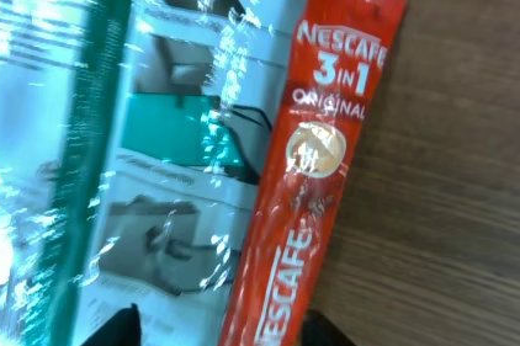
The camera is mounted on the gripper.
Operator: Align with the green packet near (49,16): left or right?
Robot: Left, that's it.
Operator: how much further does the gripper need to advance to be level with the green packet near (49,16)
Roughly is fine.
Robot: Approximately 0.08 m.
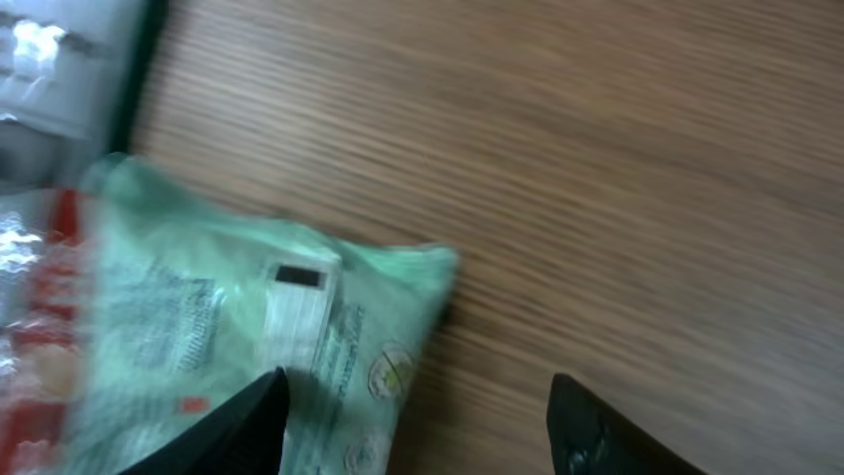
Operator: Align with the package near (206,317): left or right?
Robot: Left, that's it.
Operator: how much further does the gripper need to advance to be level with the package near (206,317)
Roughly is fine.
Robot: Approximately 0.01 m.
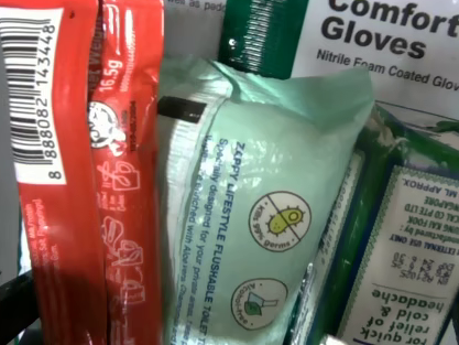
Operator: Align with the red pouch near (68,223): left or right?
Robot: Left, that's it.
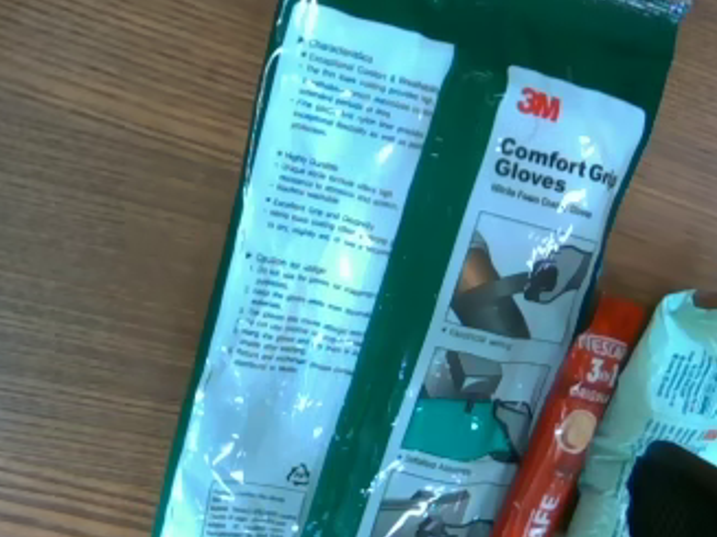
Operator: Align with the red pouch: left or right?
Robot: Right, that's it.
